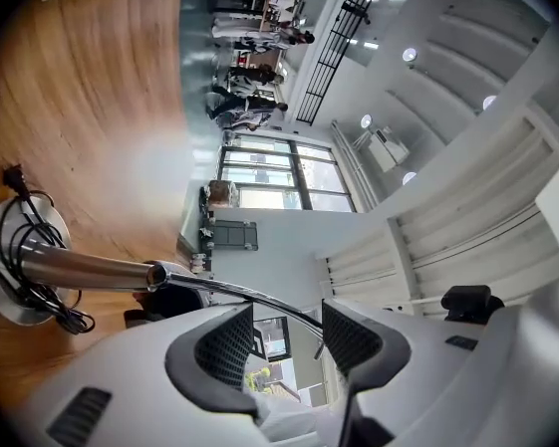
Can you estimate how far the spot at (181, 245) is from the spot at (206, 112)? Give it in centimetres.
~250.5 centimetres.
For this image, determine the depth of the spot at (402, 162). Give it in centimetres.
~379.0 centimetres.
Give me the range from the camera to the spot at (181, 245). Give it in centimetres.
~199.8 centimetres.
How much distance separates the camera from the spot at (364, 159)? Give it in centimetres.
~496.2 centimetres.
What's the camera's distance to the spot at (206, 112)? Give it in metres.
~2.435 metres.
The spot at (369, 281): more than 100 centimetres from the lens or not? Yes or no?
Yes.
